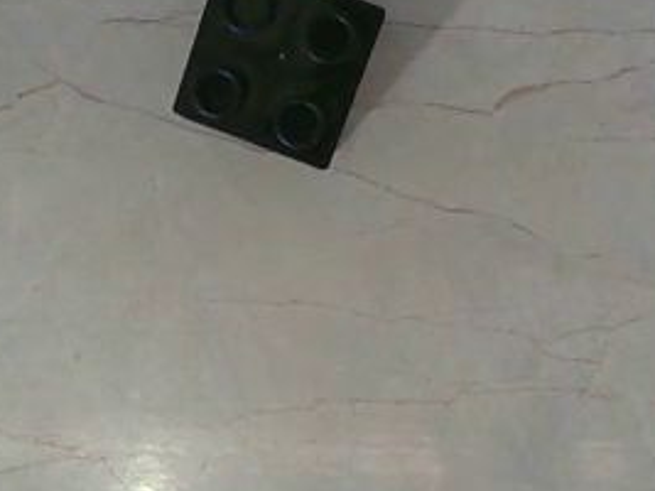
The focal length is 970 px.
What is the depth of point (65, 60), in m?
0.20
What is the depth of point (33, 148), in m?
0.21
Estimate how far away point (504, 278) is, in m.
0.20
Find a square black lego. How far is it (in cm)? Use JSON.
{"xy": [278, 60], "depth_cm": 17.6}
